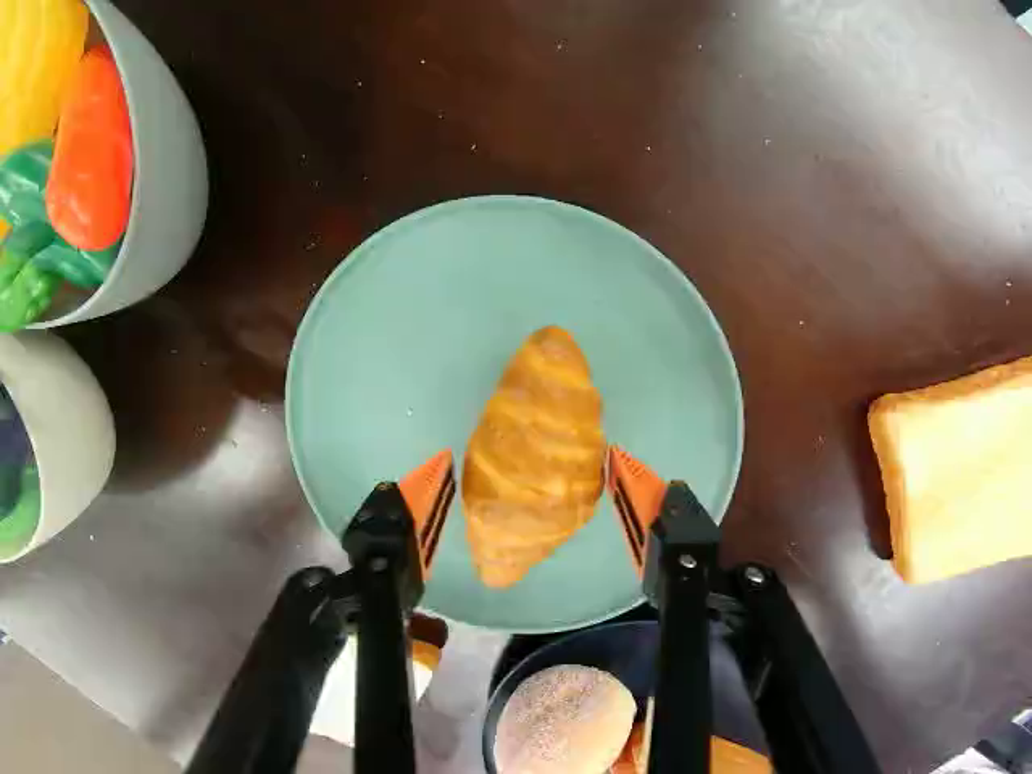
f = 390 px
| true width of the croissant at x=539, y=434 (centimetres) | 6.1 |
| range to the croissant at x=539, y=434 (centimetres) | 16.2 |
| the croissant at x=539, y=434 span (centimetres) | 12.3 |
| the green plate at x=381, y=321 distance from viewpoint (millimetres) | 207 |
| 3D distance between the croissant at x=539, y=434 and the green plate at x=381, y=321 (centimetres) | 11.1 |
